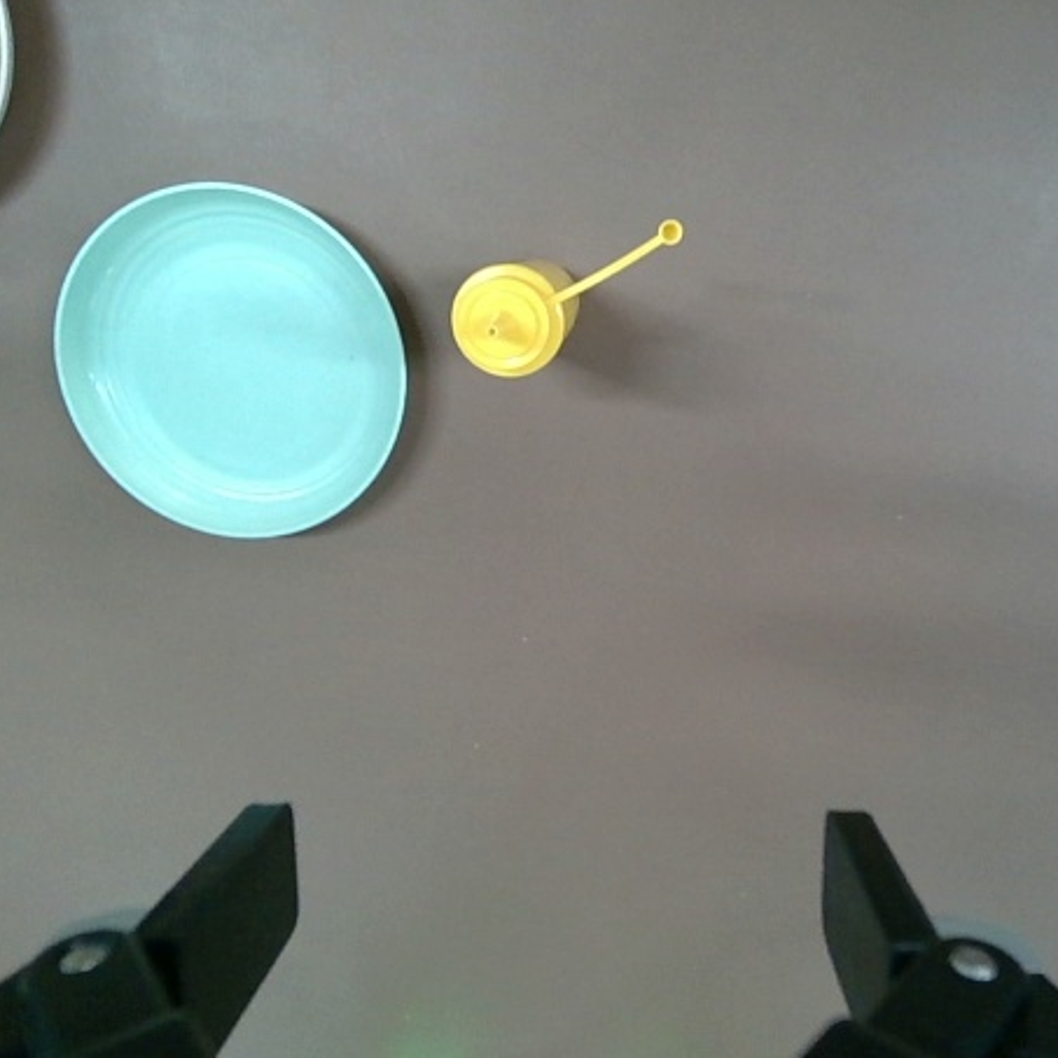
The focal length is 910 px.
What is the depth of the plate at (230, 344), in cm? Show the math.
Actual span ≈ 19.8 cm
Opposite edges: (230, 185), (230, 536)
Span in the image = 536 - 185 = 351 px
Depth = focal length · actual span / span in the image = 910 · 19.8 / 351 = 51.3 cm
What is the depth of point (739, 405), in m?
0.53
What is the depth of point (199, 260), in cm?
50.7
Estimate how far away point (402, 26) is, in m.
0.48
